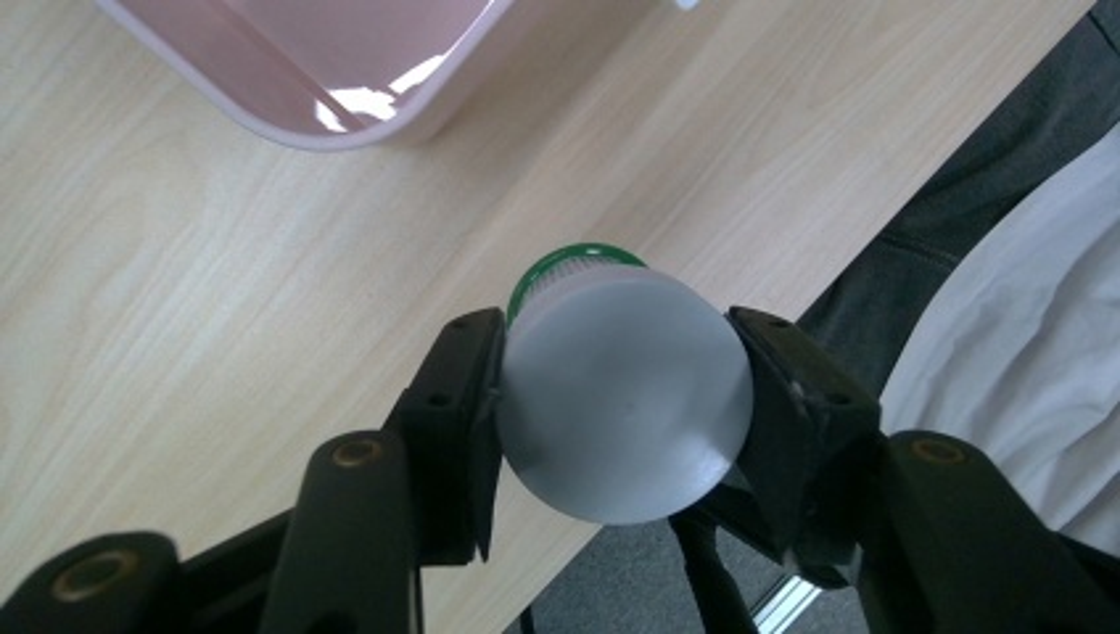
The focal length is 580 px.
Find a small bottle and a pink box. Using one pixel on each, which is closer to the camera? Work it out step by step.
Small bottle: at (627, 389), depth ~ 8.9 cm
Pink box: at (336, 72), depth ~ 22.0 cm
Depths: 8.9 < 22.0
Closer: small bottle
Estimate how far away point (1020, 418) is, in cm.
32.9
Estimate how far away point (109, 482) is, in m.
0.244
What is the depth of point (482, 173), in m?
0.238
